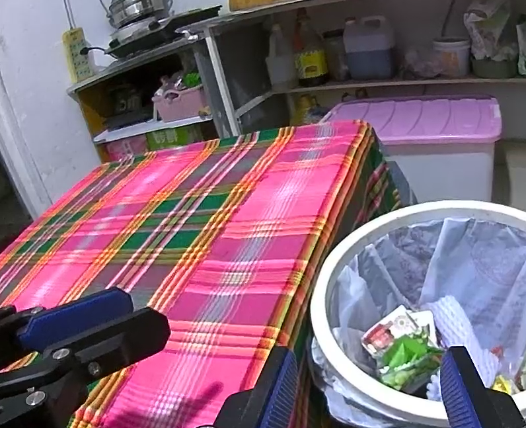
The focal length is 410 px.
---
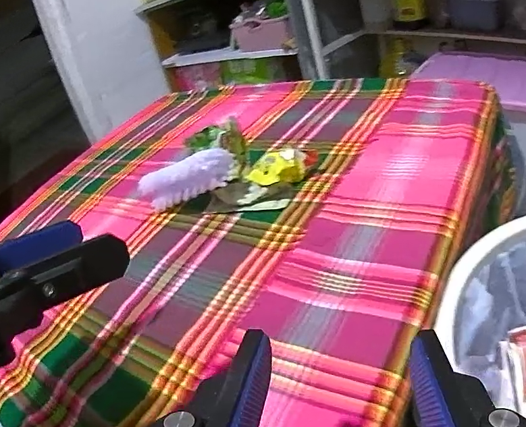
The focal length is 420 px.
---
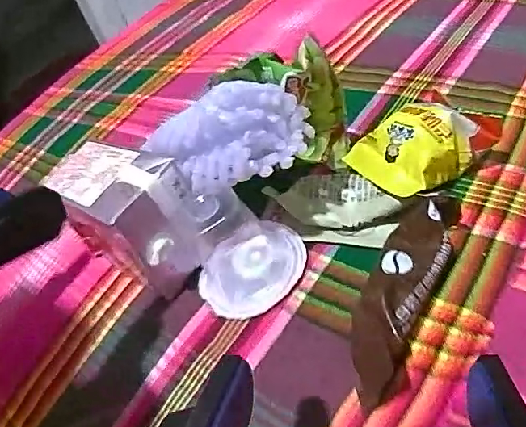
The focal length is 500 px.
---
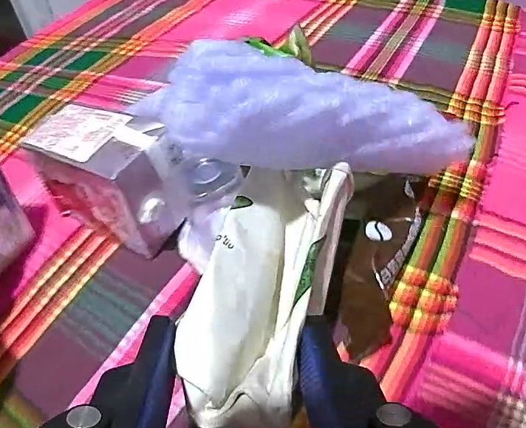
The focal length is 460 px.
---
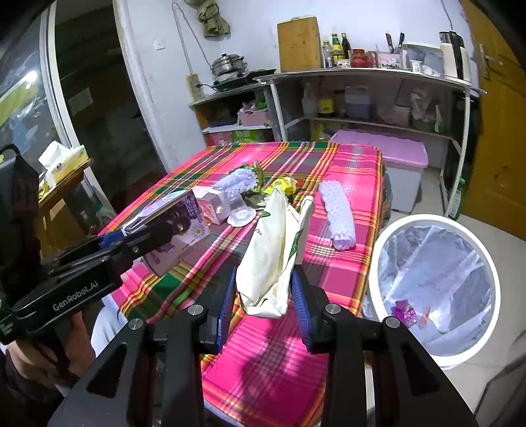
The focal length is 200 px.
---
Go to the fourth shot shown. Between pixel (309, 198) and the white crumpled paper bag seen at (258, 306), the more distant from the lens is pixel (309, 198).
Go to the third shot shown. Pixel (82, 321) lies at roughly 8.9in from the camera.
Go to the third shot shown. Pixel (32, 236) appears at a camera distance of 6.0in.
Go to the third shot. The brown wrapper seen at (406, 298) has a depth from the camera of 6.2in.
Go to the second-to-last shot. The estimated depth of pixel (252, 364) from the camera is 4.2in.
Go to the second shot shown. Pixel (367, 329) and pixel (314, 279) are 2.3in apart.
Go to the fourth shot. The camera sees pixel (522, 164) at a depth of 8.2in.
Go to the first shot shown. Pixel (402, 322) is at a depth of 13.7in.
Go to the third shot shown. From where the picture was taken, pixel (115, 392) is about 7.5in away.
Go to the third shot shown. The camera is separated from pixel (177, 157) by 7.6in.
